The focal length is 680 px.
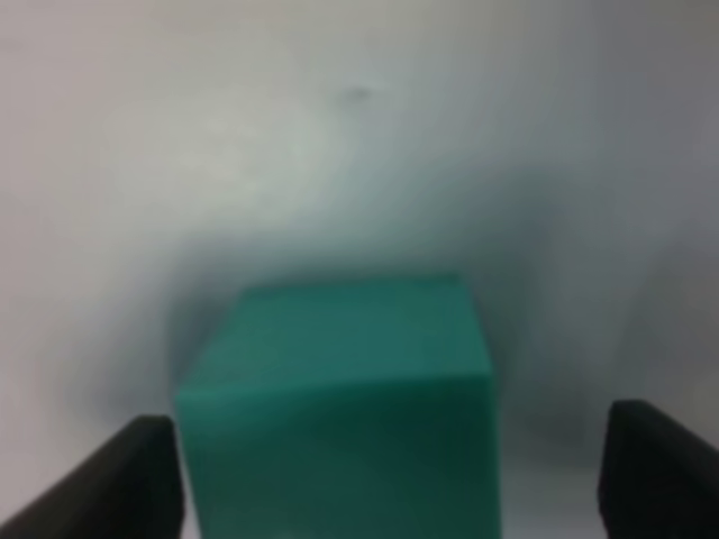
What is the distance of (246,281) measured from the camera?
0.118 meters

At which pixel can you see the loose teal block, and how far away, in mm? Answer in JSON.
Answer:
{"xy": [338, 393], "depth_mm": 94}

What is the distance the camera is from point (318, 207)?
0.369 feet

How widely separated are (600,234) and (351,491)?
57 mm

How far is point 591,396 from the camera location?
12.2 centimetres

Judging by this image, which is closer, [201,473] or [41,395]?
[201,473]

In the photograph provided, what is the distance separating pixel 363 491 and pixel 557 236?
0.168 feet

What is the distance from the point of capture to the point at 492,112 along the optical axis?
107 mm

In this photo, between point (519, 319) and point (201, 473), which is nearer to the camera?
point (201, 473)

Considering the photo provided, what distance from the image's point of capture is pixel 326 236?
114mm

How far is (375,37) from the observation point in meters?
0.105

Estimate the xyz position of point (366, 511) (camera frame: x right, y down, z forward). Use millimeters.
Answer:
(1, 35, 100)

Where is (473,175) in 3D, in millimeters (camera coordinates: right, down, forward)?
(18, -15, 110)

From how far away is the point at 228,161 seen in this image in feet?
0.361

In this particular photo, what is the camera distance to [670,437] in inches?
3.96

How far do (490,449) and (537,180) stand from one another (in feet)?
0.142

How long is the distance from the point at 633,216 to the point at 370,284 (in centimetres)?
4.5
